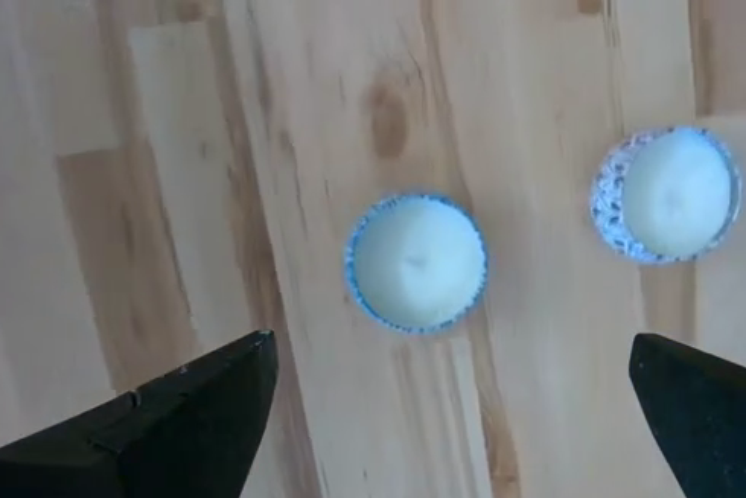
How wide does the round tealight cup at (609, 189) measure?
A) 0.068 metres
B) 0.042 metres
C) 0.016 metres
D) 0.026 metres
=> A) 0.068 metres
